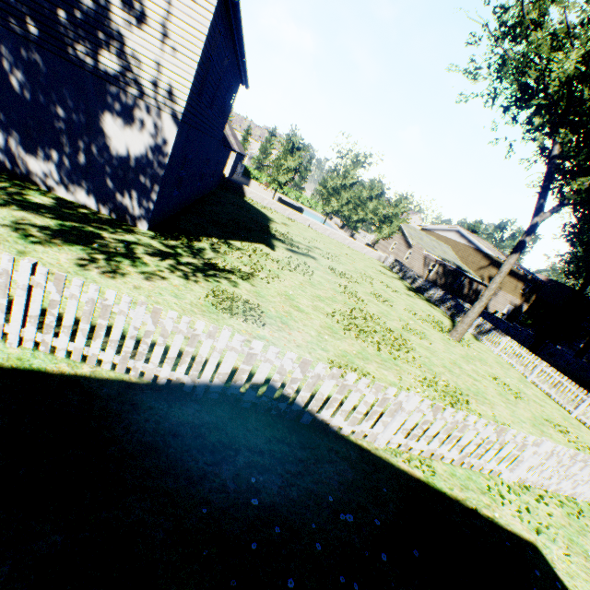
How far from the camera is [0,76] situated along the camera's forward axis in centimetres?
768

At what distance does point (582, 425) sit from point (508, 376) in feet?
10.6

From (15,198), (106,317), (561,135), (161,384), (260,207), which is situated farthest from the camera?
(260,207)

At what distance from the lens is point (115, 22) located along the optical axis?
7.51m

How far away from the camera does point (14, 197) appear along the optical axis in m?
7.52

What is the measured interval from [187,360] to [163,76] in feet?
26.7

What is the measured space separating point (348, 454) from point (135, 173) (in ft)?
31.0

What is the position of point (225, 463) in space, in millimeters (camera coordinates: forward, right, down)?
(3881, -916, 2213)

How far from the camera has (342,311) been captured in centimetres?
1180

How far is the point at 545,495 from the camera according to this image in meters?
6.71

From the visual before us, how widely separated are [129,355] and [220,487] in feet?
7.04

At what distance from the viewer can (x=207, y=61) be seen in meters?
9.48

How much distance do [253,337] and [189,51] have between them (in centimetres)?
783

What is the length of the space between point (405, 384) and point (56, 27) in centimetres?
1312

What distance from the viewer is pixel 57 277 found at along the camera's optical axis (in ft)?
11.9

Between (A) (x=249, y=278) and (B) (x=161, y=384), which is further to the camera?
(A) (x=249, y=278)

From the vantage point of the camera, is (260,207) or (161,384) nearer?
(161,384)

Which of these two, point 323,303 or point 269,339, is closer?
point 269,339

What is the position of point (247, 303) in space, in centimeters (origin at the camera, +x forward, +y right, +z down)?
(838, -135, 25)

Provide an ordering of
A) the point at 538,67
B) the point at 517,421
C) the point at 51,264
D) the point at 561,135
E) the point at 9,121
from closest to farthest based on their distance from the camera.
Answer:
the point at 51,264 < the point at 9,121 < the point at 517,421 < the point at 561,135 < the point at 538,67

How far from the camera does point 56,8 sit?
7281mm

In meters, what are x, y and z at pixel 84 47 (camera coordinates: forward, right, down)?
(7.63, -5.45, -6.40)

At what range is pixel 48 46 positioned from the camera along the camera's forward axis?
7.55 m
